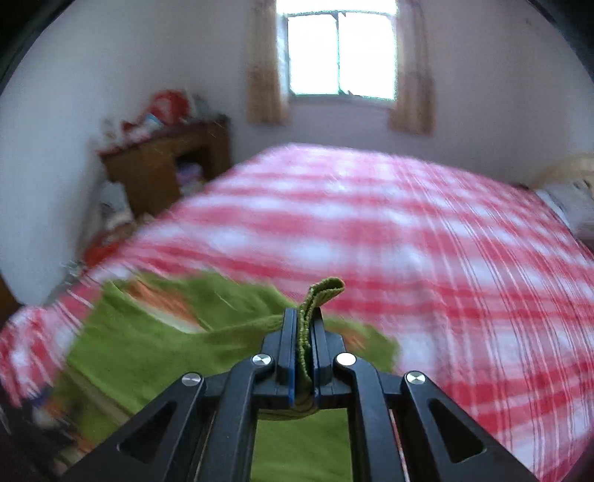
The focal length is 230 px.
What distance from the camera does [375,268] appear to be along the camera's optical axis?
13.44 inches

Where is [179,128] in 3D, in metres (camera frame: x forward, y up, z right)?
(1.338, 0.947, -0.888)

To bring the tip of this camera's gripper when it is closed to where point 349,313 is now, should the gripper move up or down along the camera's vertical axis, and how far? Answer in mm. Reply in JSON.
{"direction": "down", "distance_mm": 36}

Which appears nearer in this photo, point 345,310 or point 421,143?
point 345,310

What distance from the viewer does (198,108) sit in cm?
173.8

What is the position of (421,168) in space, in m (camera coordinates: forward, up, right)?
(0.885, 0.402, 0.567)

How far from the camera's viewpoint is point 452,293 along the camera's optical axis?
0.932ft

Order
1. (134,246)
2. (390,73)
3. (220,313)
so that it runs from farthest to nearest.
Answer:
1. (390,73)
2. (134,246)
3. (220,313)

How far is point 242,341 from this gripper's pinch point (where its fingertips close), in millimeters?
131

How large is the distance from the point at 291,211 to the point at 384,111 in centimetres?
165.5

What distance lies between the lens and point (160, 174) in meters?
1.295

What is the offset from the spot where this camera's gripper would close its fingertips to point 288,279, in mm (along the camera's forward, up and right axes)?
(198, 3, -16)

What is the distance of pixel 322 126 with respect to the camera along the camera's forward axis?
174.1cm

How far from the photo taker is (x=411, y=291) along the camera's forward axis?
0.294 metres

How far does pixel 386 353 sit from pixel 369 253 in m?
0.192

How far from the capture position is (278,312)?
0.889ft

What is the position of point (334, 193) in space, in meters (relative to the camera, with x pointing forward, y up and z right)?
(0.590, 0.166, 0.095)

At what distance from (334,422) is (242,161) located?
90.87 inches

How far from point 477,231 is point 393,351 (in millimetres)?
428

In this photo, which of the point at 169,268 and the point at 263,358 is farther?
the point at 169,268

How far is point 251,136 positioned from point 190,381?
2.248 meters

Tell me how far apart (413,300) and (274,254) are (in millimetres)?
226

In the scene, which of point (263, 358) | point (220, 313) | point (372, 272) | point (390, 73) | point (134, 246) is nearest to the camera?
point (263, 358)

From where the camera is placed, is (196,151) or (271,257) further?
(196,151)

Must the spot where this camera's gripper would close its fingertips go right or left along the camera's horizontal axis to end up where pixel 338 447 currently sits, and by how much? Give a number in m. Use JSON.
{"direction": "right", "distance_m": 0.031}

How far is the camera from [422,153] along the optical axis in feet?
5.199

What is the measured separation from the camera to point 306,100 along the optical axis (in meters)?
1.634
